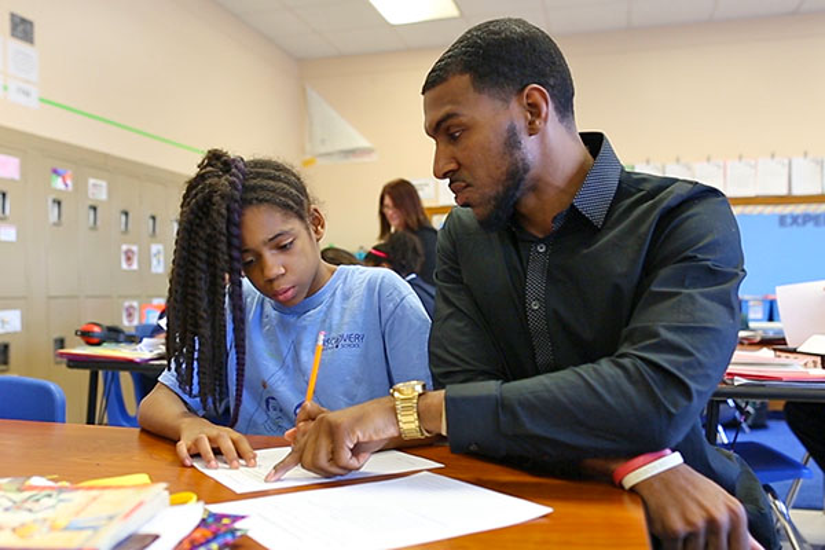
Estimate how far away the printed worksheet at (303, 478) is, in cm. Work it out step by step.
Opposite edges: (192, 462), (443, 467)
Physical size ≈ 30.4 cm
Size in pixels = sqrt((443 - 192)^2 + (467 - 462)^2) = 251 px
Focal length ≈ 680 px
Depth = focal length * physical size / size in pixels = 680 * 30.4 / 251 = 82.4 cm
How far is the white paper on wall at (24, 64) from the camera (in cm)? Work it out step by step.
Opposite edges: (8, 39), (37, 83)
Physical size ≈ 23.2 cm
Size in pixels = sqrt((37 - 8)^2 + (83 - 39)^2) = 53 px
Depth = focal length * physical size / size in pixels = 680 * 23.2 / 53 = 297.7 cm
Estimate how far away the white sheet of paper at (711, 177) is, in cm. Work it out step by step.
Opposite edges: (694, 175), (724, 175)
Physical size ≈ 21.0 cm
Size in pixels = 724 - 694 = 30 px
Depth = focal length * physical size / size in pixels = 680 * 21.0 / 30 = 476.0 cm
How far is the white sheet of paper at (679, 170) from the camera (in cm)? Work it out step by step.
Opposite edges: (664, 168), (693, 172)
Physical size ≈ 21.3 cm
Size in pixels = sqrt((693 - 664)^2 + (172 - 168)^2) = 29 px
Depth = focal length * physical size / size in pixels = 680 * 21.3 / 29 = 499.4 cm
